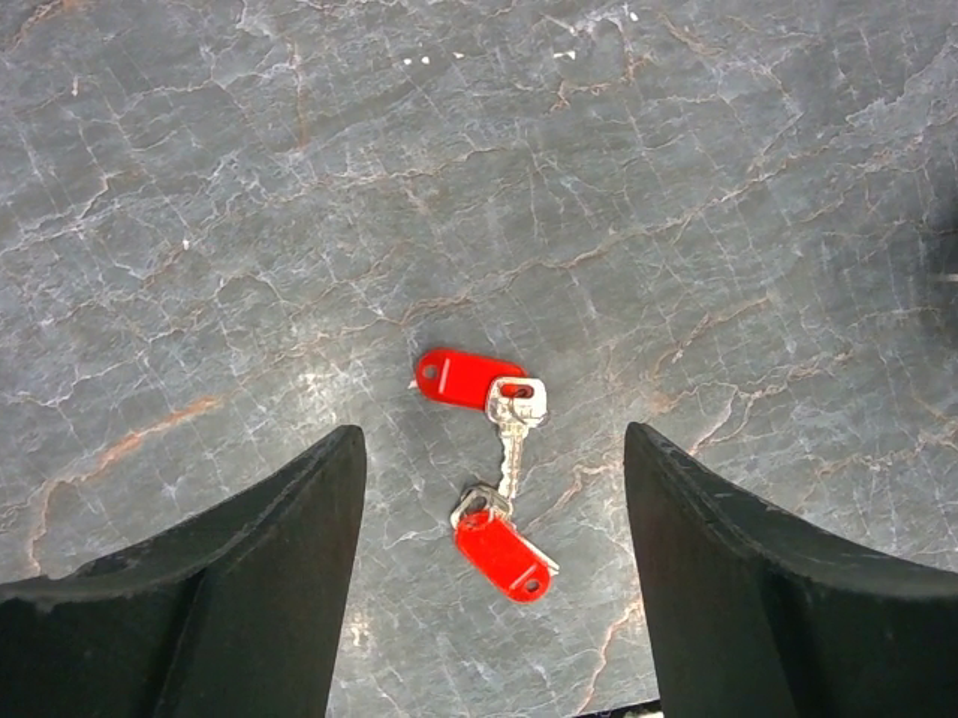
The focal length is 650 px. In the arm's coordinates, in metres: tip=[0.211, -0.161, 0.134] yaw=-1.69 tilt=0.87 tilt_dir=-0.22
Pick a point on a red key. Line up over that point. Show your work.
Red key: at (457, 374)
Spot straight below the gripper: (463, 399)
Offset right in the image ≈ -0.002 m
Offset up in the image ≈ 0.010 m
Image right, in the arm's axes = (cos(yaw), sin(yaw)) = (cos(-1.69), sin(-1.69)) = (-0.119, -0.993)
Image up, in the arm's axes = (-sin(yaw), cos(yaw)) = (0.993, -0.119)
Move = offset right × image right + offset up × image up = -0.002 × (-0.119, -0.993) + 0.010 × (0.993, -0.119) = (0.010, 0.001) m
Target = tip + move = (0.211, -0.161) + (0.010, 0.001) = (0.221, -0.160) m
Length of the move = √(0.010² + 0.001²) = 0.010 m
Lined up before the move (within 0.02 m)? 0.010 < 0.02, so yes
